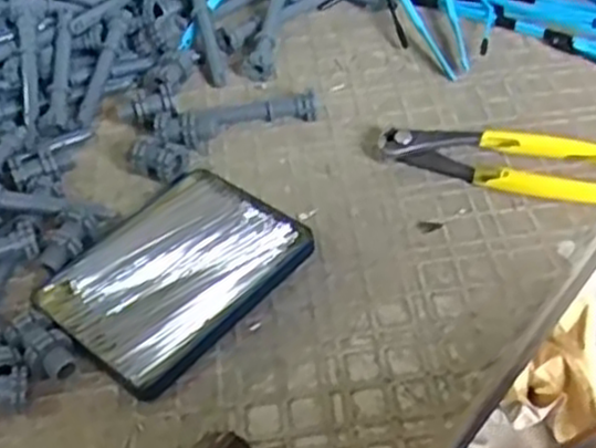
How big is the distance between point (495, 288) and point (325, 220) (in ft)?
0.34

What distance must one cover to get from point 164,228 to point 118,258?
3.1cm

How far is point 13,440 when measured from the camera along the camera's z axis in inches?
15.39

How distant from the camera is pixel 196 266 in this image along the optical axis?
45.2 cm

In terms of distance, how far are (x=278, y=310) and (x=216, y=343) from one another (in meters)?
0.04

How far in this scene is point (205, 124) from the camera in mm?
510

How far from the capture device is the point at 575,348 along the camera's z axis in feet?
2.95

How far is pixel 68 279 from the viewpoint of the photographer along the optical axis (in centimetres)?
45.3

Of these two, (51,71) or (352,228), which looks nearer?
(352,228)

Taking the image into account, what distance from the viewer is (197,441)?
14.89 inches

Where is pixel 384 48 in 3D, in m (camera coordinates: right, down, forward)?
(0.061, -0.125, 0.580)

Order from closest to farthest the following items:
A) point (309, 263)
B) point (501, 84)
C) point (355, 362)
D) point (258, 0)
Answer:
point (355, 362), point (309, 263), point (501, 84), point (258, 0)

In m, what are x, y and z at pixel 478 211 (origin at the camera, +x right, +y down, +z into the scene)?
(0.103, -0.007, 0.467)

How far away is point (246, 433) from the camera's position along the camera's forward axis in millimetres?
384

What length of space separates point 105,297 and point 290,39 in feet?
0.82

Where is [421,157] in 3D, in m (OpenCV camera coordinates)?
(0.076, -0.041, 0.498)

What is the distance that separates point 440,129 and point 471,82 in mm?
47

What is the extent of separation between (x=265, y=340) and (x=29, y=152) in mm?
198

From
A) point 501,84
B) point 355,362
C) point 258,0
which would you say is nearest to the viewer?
point 355,362

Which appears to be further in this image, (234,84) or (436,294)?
(234,84)

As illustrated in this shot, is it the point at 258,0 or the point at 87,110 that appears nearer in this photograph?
the point at 87,110

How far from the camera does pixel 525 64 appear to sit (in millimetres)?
555

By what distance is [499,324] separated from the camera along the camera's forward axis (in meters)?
0.41
